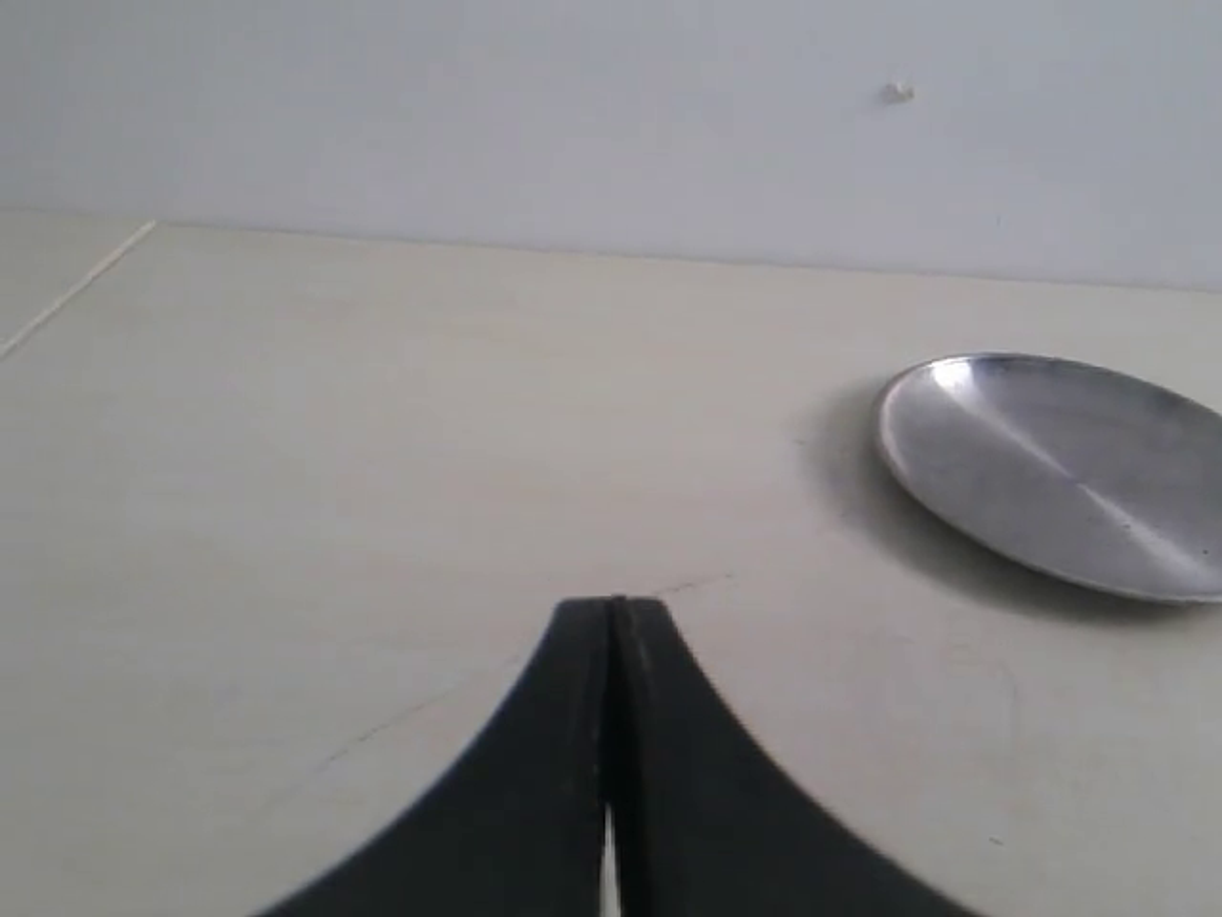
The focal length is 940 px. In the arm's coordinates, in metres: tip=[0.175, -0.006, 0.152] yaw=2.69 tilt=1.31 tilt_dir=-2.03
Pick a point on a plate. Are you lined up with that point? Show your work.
Plate: at (1060, 469)
Spot straight below the gripper: below the picture
Gap right in the picture ≈ 0.230 m
Gap up in the picture ≈ 0.293 m
Picture right, in the arm's axes = (cos(yaw), sin(yaw)) = (cos(2.69), sin(2.69)) = (-0.900, 0.436)
Picture up, in the arm's axes = (-sin(yaw), cos(yaw)) = (-0.436, -0.900)
Move = gap right × picture right + gap up × picture up = 0.230 × (-0.900, 0.436) + 0.293 × (-0.436, -0.900) = (-0.335, -0.163) m
New position = tip + move = (0.175, -0.006) + (-0.335, -0.163) = (-0.160, -0.169) m
Distance to move = √((-0.335)² + (-0.163)²) = 0.373 m
Lined up (within 0.02 m)? 0.373 ≥ 0.02, so no
